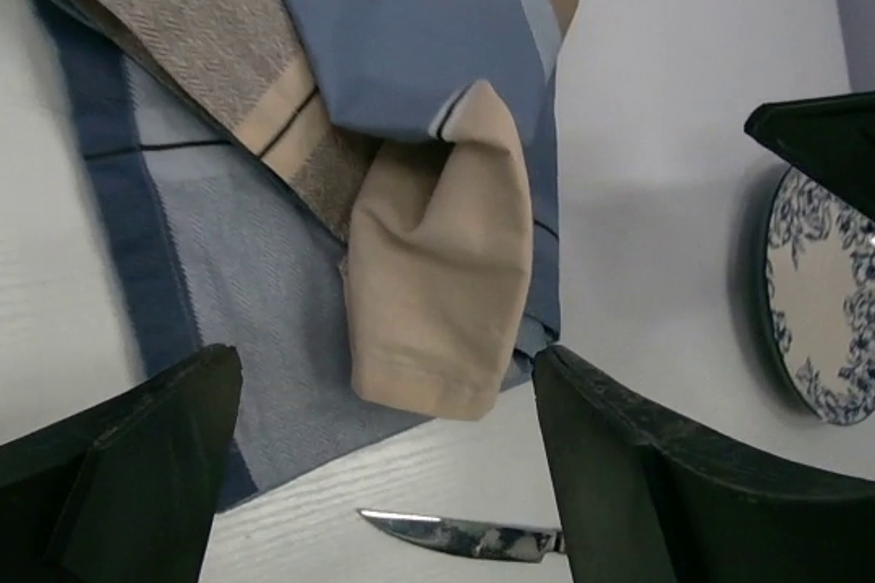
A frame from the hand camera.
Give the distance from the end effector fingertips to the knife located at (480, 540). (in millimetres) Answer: 200 millimetres
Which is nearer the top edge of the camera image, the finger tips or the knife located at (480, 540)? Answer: the finger tips
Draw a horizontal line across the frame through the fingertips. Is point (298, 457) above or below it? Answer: below
